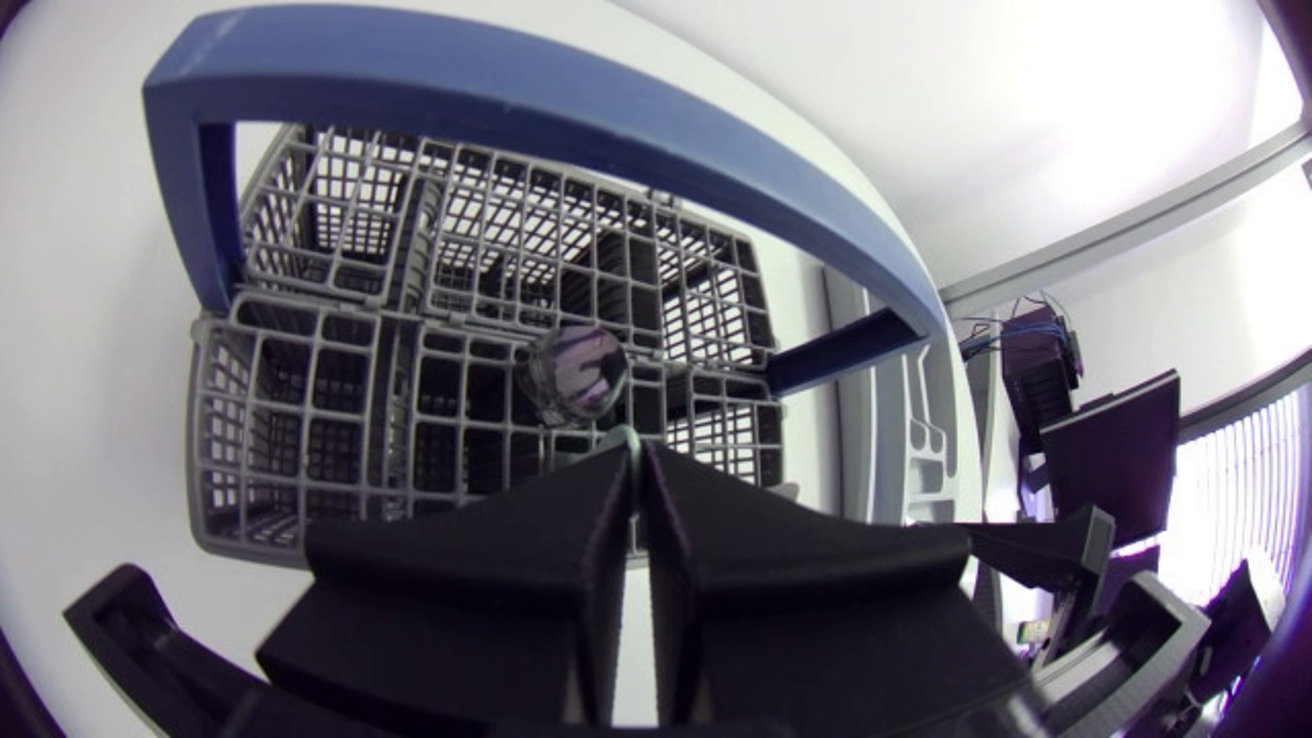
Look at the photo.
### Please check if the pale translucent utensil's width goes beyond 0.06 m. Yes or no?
no

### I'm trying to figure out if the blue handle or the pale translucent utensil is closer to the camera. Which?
blue handle

